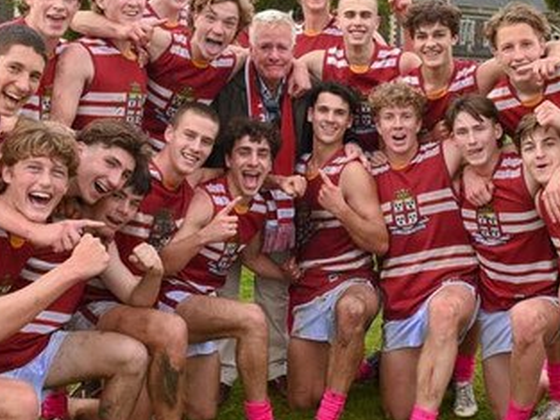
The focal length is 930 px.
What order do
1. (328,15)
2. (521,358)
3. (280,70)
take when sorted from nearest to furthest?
1. (521,358)
2. (280,70)
3. (328,15)

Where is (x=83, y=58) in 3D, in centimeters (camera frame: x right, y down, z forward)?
(-122, -94, 575)

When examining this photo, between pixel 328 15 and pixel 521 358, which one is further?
pixel 328 15

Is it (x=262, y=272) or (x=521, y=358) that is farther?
(x=262, y=272)

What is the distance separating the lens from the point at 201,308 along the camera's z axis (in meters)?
5.59

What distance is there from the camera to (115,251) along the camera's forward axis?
513 centimetres

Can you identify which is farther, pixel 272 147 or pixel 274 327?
pixel 274 327

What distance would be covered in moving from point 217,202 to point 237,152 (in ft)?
1.09

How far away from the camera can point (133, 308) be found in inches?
203

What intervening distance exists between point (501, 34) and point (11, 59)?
302 cm

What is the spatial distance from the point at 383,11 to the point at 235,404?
41957 millimetres

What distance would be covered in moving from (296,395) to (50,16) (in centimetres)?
291

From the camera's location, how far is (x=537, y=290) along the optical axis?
5674mm

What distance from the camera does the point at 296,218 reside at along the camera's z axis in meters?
6.36

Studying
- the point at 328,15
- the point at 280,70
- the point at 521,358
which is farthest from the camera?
the point at 328,15

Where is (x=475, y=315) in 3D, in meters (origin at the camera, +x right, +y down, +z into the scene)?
(1.21, 0.66, 5.78)

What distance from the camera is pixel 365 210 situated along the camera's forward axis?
5839 mm

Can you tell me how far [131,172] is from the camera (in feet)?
15.9

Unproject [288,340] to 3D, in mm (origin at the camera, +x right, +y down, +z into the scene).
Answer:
(62, 896, 6411)

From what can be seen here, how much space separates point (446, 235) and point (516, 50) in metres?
1.22

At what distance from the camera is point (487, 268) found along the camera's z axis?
5.81 m

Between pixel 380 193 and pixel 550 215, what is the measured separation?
3.80 ft

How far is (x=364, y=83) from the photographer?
261 inches
